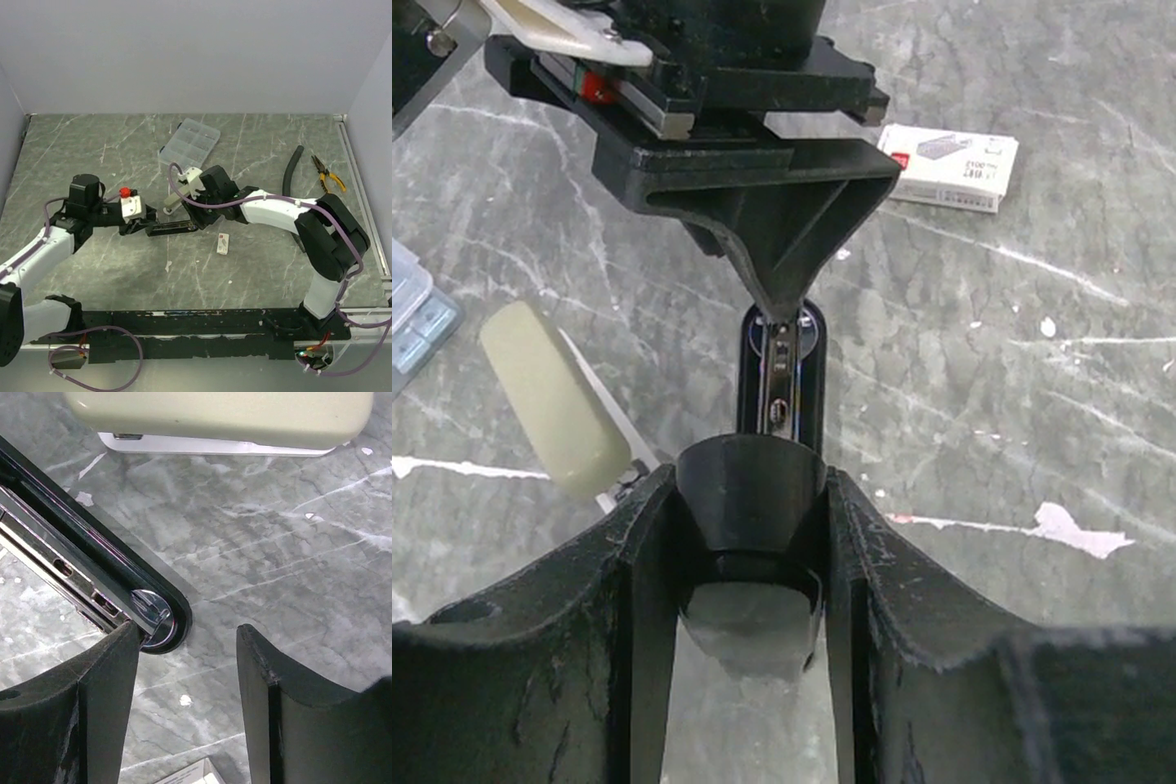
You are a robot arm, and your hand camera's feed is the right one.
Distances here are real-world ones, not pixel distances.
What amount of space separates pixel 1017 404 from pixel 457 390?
0.256m

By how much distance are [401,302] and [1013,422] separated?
0.273 meters

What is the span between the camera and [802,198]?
0.751 feet

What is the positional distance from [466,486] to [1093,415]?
0.884 ft

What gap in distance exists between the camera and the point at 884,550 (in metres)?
0.096

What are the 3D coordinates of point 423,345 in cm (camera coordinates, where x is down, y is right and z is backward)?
(-2.3, -17.7, -34.5)

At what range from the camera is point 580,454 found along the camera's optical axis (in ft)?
0.820

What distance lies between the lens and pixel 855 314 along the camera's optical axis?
1.011 feet

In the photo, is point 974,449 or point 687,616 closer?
point 687,616

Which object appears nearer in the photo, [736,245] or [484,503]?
[736,245]

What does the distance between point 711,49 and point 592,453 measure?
13.9 cm

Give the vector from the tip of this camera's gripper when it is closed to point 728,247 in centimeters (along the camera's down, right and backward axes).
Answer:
(-6.3, -1.1, -7.0)

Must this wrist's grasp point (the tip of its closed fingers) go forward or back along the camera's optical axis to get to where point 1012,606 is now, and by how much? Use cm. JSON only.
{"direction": "forward", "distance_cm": 10.2}

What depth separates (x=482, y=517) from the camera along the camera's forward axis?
0.310 metres

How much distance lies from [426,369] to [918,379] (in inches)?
9.39

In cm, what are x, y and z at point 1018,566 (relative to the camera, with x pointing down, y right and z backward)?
(6.3, 8.6, -25.6)

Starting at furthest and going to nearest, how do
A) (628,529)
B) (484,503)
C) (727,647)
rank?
(484,503) → (727,647) → (628,529)

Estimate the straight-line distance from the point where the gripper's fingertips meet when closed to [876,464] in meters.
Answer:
0.139

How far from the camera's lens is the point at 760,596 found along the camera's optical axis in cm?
11.7

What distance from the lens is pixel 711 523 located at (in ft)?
0.383

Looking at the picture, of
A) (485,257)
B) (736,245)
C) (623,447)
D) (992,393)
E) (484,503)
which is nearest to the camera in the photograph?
(736,245)

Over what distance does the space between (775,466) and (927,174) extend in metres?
0.221

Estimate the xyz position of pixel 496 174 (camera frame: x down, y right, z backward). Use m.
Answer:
(-0.119, -0.158, -0.387)

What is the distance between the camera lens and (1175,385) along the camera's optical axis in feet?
0.880

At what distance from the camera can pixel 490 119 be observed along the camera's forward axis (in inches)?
15.98

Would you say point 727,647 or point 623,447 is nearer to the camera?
point 727,647

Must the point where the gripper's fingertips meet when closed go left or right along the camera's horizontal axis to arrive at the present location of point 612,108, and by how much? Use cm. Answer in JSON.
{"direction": "left", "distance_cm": 3.7}
